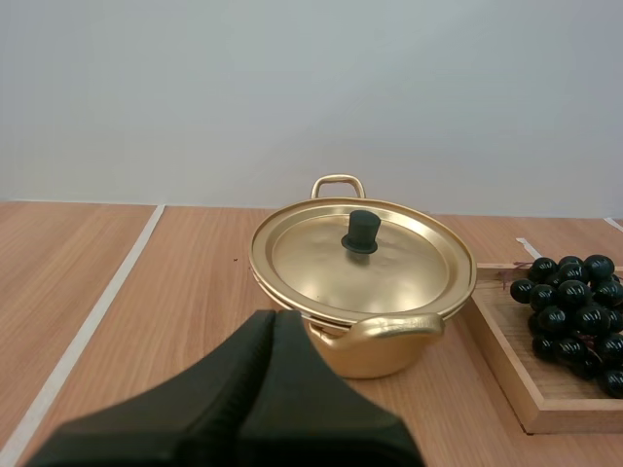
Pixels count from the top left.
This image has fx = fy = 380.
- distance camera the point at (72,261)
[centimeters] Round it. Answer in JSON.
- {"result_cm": 37}
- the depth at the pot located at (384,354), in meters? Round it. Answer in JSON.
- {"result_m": 0.24}
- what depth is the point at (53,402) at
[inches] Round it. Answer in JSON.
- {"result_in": 9}
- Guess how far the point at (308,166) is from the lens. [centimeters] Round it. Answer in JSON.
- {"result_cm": 46}
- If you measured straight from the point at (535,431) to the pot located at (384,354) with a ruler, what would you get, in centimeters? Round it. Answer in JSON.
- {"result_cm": 11}
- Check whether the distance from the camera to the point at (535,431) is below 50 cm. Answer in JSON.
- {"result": true}
